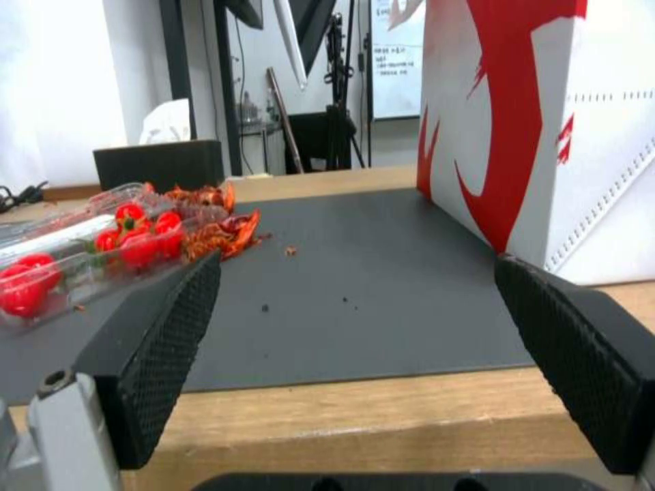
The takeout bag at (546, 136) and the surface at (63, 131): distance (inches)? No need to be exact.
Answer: 35
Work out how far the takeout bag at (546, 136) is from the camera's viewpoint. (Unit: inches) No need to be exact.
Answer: 9
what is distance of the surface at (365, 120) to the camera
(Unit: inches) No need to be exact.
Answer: 103
